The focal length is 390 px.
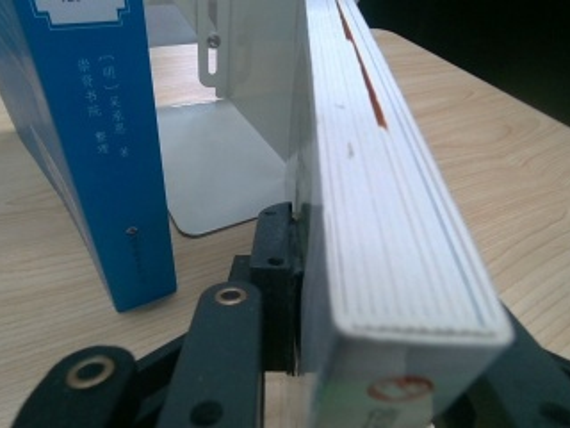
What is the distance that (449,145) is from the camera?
1.013ft

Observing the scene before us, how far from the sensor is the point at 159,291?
17.4 centimetres

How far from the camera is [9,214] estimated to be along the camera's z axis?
0.202 m

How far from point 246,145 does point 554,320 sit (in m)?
0.208

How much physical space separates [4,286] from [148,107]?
121 mm

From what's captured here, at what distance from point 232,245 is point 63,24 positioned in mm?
133

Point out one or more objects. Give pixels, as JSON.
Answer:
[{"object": "white book", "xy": [392, 205]}]

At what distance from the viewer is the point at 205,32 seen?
0.276m

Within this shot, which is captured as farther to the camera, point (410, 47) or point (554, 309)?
point (410, 47)

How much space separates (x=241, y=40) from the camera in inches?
10.55

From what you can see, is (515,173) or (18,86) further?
(515,173)

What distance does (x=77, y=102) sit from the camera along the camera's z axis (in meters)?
0.104

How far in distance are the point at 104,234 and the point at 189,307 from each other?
0.186ft

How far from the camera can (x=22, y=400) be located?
141 millimetres

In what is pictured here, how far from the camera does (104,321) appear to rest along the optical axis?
16.6 cm

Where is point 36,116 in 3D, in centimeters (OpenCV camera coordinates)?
(-9.0, -3.5, 14.0)

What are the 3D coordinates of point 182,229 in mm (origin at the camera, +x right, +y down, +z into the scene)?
(-55, 8, 207)

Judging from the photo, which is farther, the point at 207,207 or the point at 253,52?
the point at 253,52
